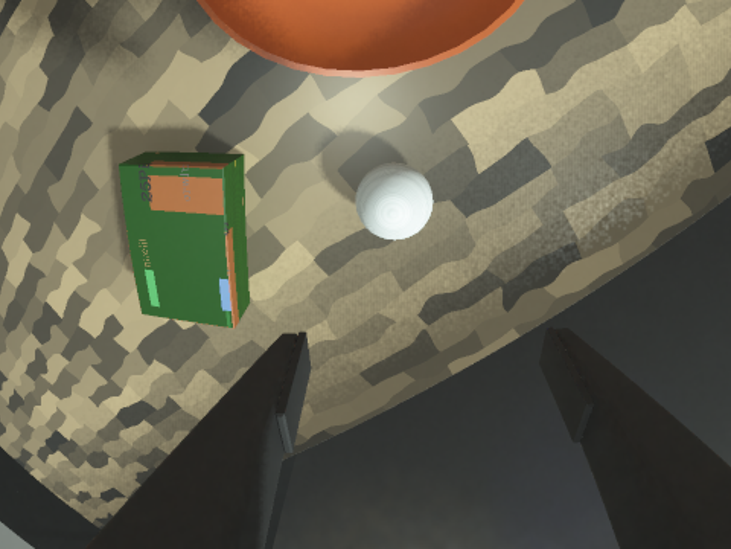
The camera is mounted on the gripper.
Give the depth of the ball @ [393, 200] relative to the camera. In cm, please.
around 20.5cm

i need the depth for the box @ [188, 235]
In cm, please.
around 23.1cm

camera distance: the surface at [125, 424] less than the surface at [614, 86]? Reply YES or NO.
NO

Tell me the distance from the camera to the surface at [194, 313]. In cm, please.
around 25.5cm

